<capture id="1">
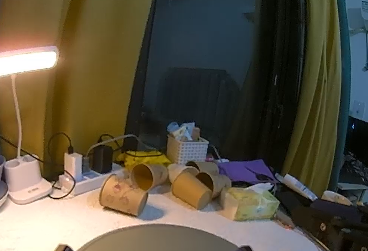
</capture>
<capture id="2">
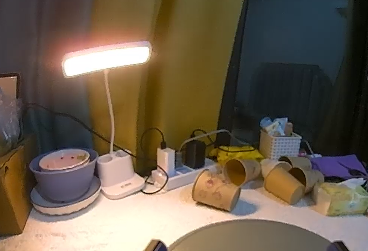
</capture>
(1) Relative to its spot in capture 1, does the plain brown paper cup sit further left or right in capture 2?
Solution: Right
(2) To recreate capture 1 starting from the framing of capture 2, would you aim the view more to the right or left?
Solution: Right
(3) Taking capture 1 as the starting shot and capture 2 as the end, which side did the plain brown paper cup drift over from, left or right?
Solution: Left
